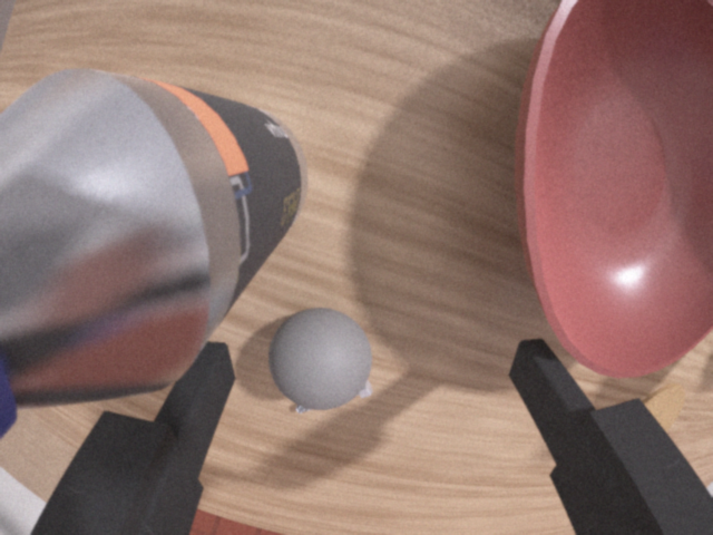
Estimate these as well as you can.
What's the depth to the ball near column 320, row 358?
I'd say 0.106 metres.

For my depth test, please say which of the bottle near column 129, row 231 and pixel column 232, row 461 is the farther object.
It's pixel column 232, row 461.

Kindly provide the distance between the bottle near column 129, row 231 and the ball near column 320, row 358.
~0.083 metres

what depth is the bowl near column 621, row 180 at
Estimated at 0.111 metres.

